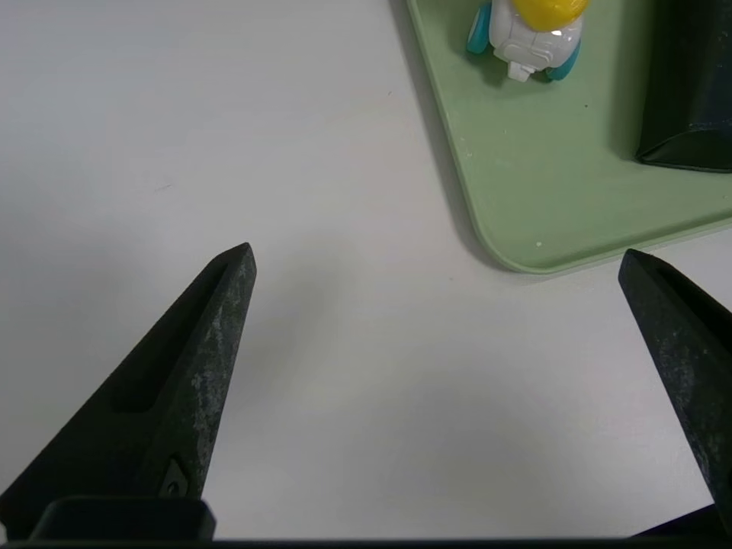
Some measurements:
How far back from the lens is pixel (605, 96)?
around 27.2 cm
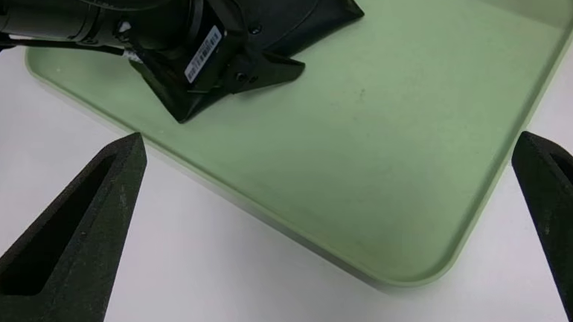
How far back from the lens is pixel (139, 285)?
around 32.0 cm
